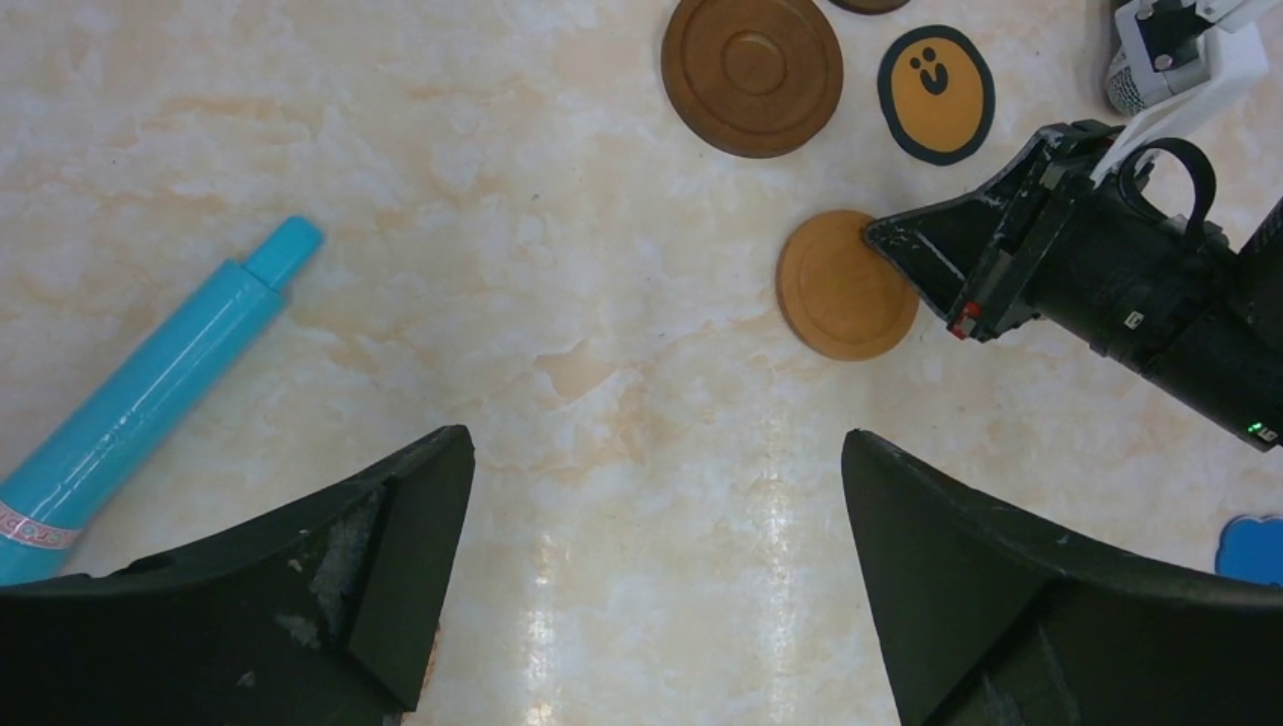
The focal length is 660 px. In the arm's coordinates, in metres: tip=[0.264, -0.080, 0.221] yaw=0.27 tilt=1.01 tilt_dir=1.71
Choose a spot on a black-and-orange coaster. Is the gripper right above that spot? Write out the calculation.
Black-and-orange coaster: pixel (932, 74)
Spot straight below the gripper: (572, 448)
Offset right in the picture ≈ 0.223 m
Offset up in the picture ≈ 0.235 m
Picture right, in the arm's axes = (cos(yaw), sin(yaw)) = (cos(0.27), sin(0.27)) = (0.964, 0.267)
Picture up, in the arm's axes = (-sin(yaw), cos(yaw)) = (-0.267, 0.964)
Move = offset right × picture right + offset up × picture up = 0.223 × (0.964, 0.267) + 0.235 × (-0.267, 0.964) = (0.152, 0.286) m
New position = tip + move = (0.264, -0.080) + (0.152, 0.286) = (0.416, 0.206) m
Distance to move = √(0.152² + 0.286²) = 0.324 m
Lined up (within 0.02 m)? 0.324 ≥ 0.02, so no
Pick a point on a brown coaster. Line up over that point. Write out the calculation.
Brown coaster: pixel (751, 59)
Spot straight below the gripper: (572, 448)
Offset right in the picture ≈ 0.099 m
Offset up in the picture ≈ 0.226 m
Picture right, in the arm's axes = (cos(yaw), sin(yaw)) = (cos(0.27), sin(0.27)) = (0.964, 0.267)
Picture up, in the arm's axes = (-sin(yaw), cos(yaw)) = (-0.267, 0.964)
Move = offset right × picture right + offset up × picture up = 0.099 × (0.964, 0.267) + 0.226 × (-0.267, 0.964) = (0.035, 0.244) m
New position = tip + move = (0.264, -0.080) + (0.035, 0.244) = (0.299, 0.164) m
Distance to move = √(0.035² + 0.244²) = 0.246 m
Lined up before moving (within 0.02 m)? 0.246 ≥ 0.02, so no
